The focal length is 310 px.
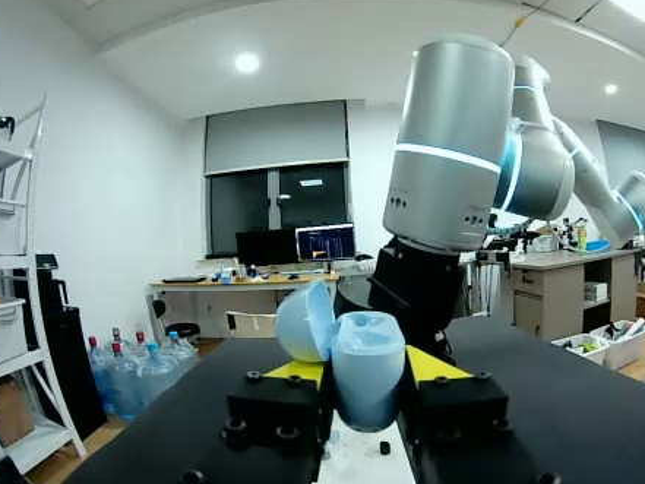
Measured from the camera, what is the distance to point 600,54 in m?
1.413

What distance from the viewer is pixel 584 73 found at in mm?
1765

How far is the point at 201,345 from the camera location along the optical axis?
103.72 inches

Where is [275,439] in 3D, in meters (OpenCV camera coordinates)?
(-0.014, 0.052, 0.070)

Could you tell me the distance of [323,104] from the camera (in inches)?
118.01

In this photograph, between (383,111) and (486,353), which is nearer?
(486,353)

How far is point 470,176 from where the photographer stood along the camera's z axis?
0.696 feet

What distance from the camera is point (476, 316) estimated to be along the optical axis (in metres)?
0.707

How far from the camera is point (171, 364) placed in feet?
4.757

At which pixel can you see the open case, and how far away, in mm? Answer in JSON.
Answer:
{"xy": [367, 386], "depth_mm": 94}

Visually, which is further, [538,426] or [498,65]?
[538,426]

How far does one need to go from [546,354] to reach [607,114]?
416.8 centimetres

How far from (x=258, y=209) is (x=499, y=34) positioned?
2.727m

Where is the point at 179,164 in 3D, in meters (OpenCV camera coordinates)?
(-1.574, -0.811, 3.011)

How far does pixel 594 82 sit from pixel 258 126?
3.582 metres

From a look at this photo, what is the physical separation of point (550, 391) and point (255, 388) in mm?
398

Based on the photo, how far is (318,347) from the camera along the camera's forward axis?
0.100 metres

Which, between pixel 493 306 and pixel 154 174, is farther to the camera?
pixel 154 174
